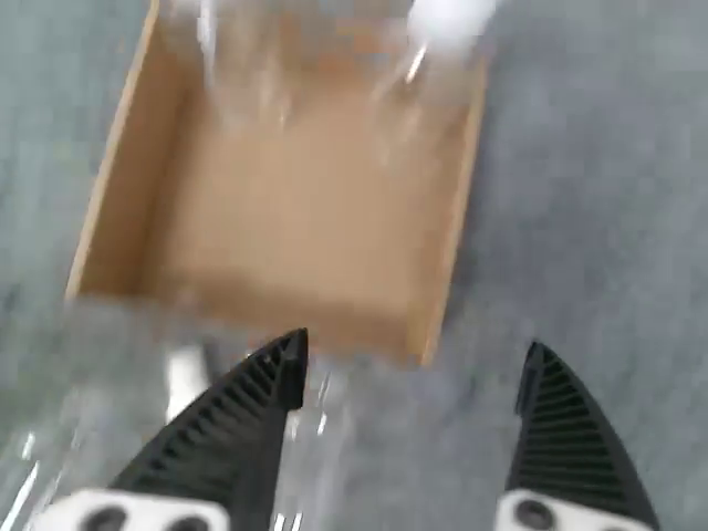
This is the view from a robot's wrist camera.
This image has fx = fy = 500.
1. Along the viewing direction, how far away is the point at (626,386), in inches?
about 10.0 in
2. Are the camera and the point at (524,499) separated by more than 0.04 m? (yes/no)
yes
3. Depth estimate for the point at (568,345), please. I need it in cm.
about 25.5 cm
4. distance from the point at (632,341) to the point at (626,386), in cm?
about 2.3 cm
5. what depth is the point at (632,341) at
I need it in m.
about 0.256 m
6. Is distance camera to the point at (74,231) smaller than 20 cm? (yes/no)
no
